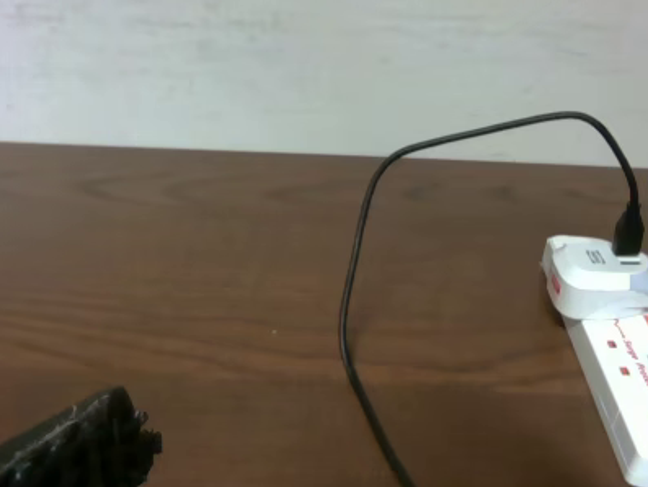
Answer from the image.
Operator: how far is the hand from the white adapter @ (606, 288) at the finger tips
Report lengths in cm.
Robot: 26.6 cm
